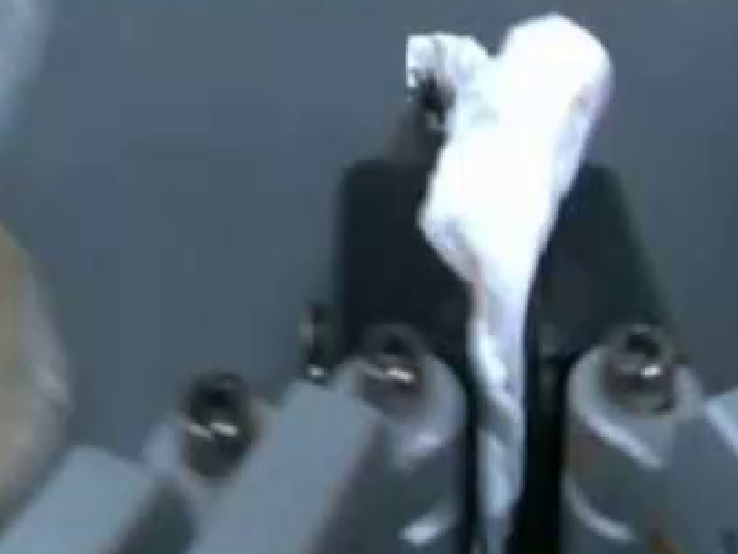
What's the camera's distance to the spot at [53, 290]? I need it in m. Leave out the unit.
0.190

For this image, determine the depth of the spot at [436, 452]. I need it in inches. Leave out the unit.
3.7

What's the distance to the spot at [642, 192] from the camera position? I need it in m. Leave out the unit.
0.199

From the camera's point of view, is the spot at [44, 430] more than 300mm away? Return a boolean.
false

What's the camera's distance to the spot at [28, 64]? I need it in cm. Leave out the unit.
23.2

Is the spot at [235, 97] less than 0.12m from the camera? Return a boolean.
false

